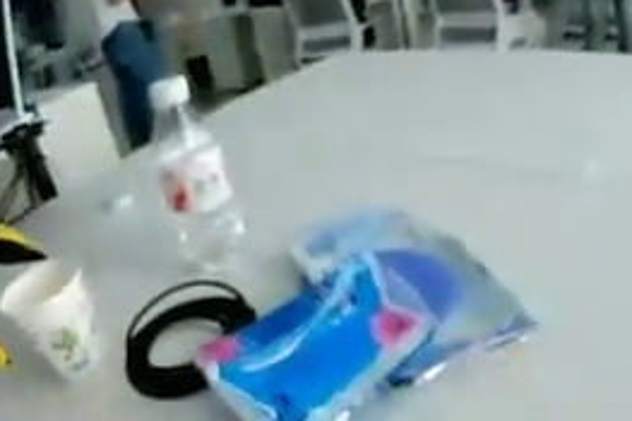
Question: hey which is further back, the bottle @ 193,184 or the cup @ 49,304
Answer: I'd go with the bottle.

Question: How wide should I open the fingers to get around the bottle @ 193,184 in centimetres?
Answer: It's about 5.7 cm across.

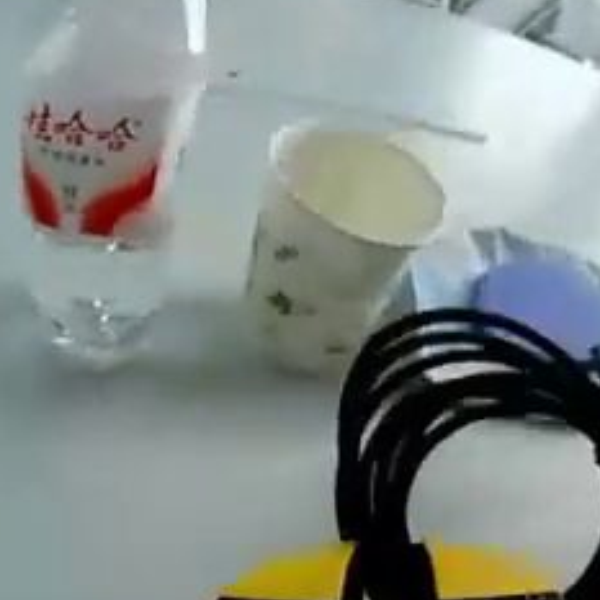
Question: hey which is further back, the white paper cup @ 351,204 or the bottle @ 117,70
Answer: I'd go with the white paper cup.

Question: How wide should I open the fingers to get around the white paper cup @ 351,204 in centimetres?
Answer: It's about 5.2 cm across.

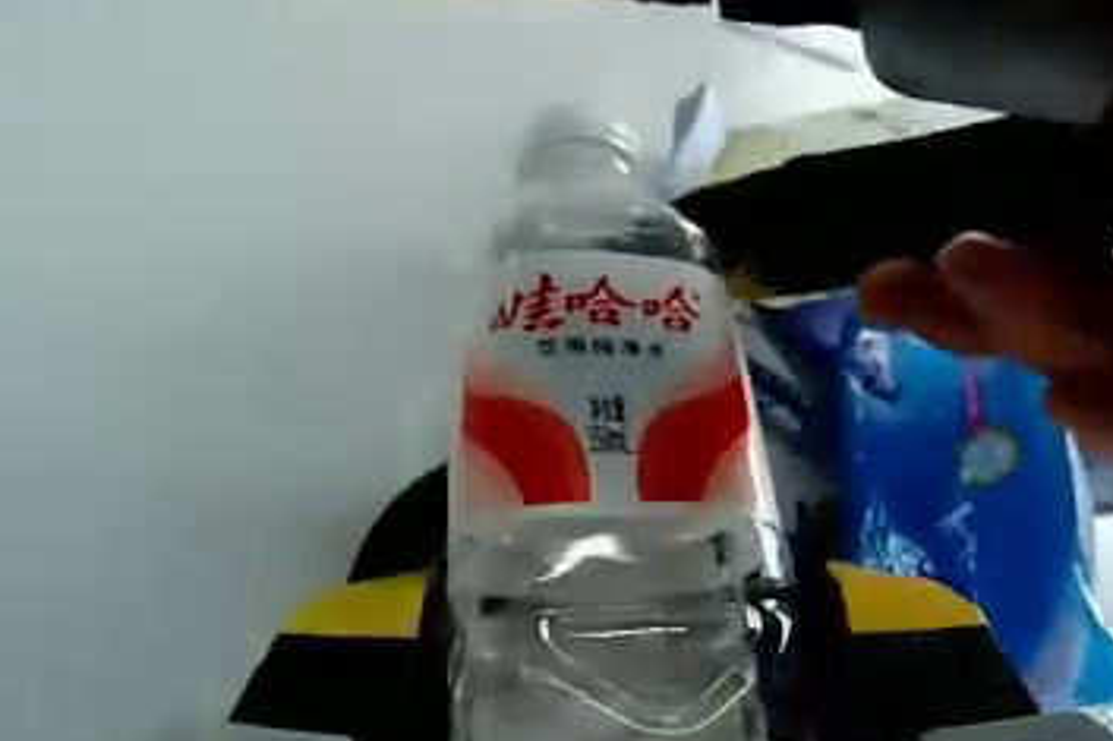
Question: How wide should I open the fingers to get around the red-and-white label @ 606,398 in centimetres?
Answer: It's about 4.5 cm across.

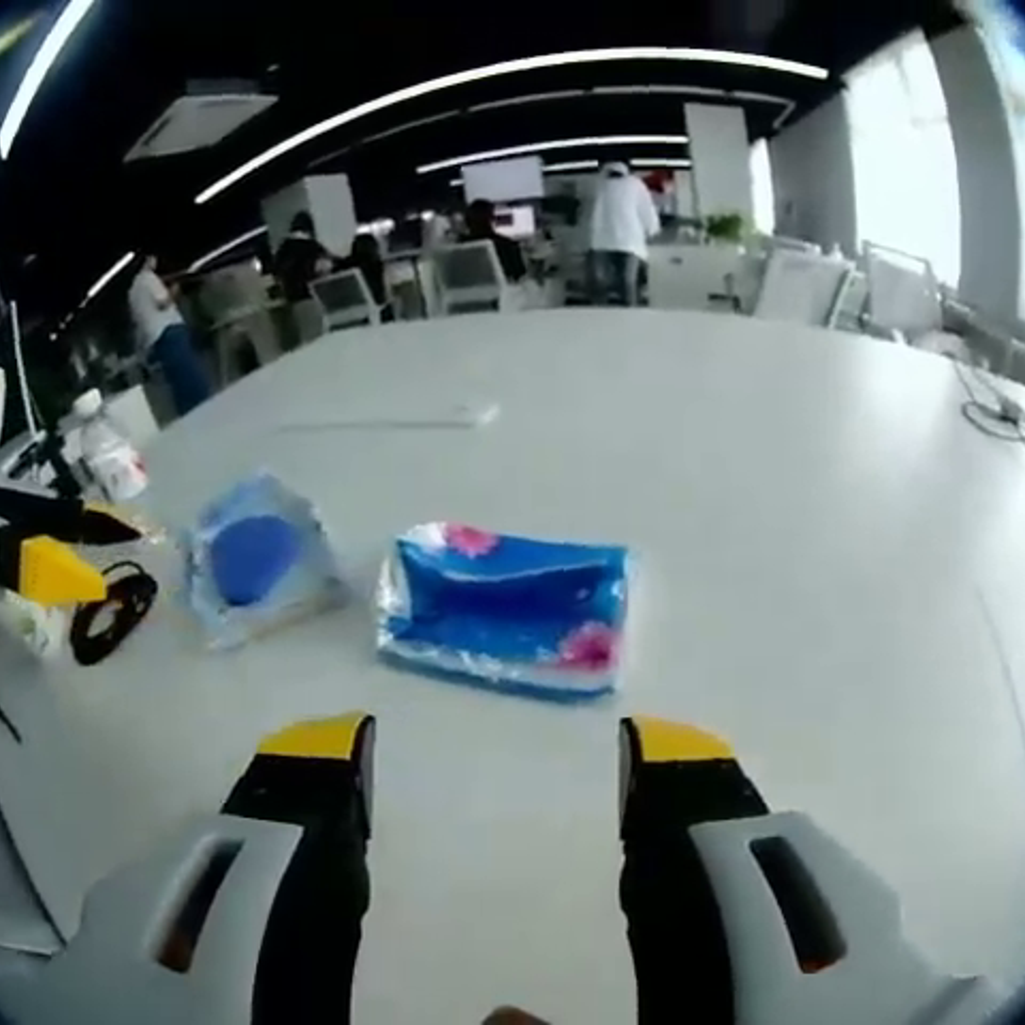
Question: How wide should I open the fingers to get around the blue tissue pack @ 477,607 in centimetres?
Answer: It's about 13.3 cm across.

